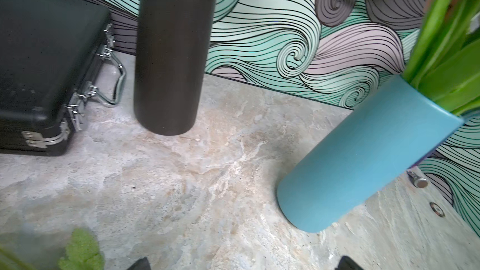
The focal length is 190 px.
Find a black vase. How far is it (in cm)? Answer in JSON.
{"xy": [176, 6], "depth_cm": 19.9}
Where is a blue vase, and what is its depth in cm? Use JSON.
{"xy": [397, 125], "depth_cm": 18.0}
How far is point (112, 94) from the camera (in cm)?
32.8
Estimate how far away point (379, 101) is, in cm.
19.2
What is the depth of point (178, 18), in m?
0.207
